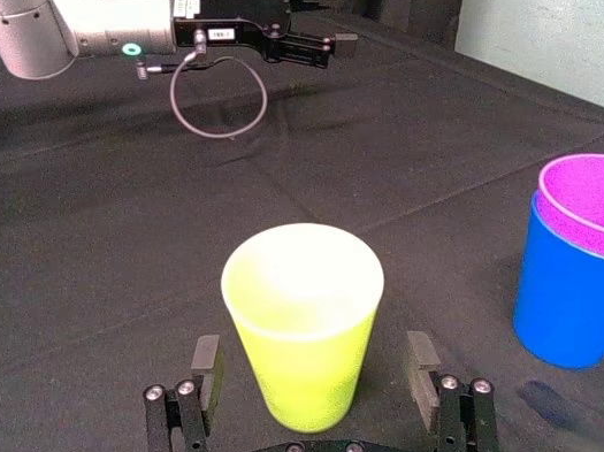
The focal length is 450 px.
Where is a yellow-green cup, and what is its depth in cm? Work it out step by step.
Location: (303, 319)
Edges: (268, 406), (318, 224)
Size in the image = sqrt((318 - 268)**2 + (406 - 224)**2) = 189 px
Actual size ~ 8.7 cm
Depth = focal length * actual size / size in the image = 450 * 8.7 / 189 = 20.7 cm
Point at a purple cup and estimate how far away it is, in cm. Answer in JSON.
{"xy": [602, 196], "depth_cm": 22.3}
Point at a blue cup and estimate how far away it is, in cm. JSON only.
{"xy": [565, 307], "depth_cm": 20.4}
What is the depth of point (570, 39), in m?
0.738
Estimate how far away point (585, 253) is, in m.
0.181
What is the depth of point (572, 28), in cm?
72.9
